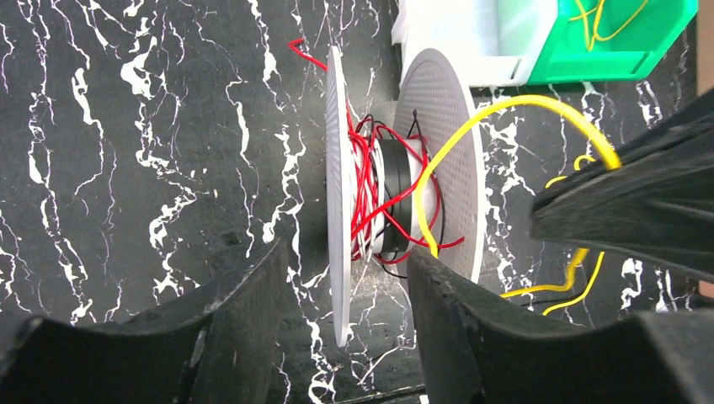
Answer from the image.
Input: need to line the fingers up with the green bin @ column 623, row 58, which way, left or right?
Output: Right.
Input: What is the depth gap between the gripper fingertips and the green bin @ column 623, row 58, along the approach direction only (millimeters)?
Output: 234 millimeters.
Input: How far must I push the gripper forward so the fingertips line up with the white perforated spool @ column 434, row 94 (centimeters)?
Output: 10.9 centimeters.
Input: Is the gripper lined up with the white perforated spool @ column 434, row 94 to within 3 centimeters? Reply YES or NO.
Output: NO.
